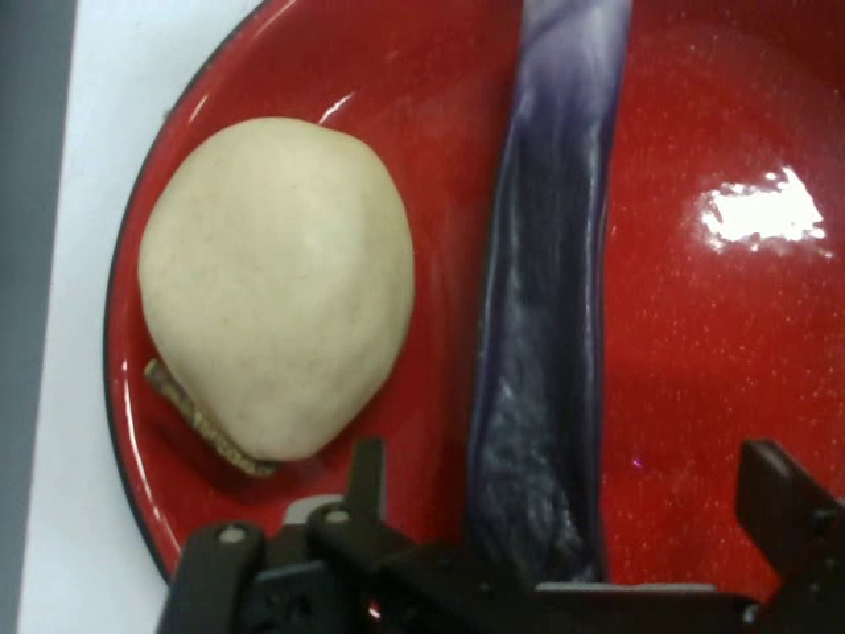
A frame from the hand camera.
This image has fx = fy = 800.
<question>Tell me the width of the pale fruit at x=273, y=287 in the real world.
1) 25.0 cm
2) 43.8 cm
3) 14.3 cm
4) 8.2 cm</question>
<answer>4)</answer>
<question>Identify whichever of the pale fruit at x=273, y=287 and the eggplant at x=549, y=330 lies farther from the camera.
1) the eggplant
2) the pale fruit</question>
<answer>1)</answer>
<question>how far away is the red plate at x=726, y=330 from the camera in this shot
1) 40.0 cm
2) 7.4 cm
3) 13.0 cm
4) 22.8 cm</question>
<answer>4)</answer>
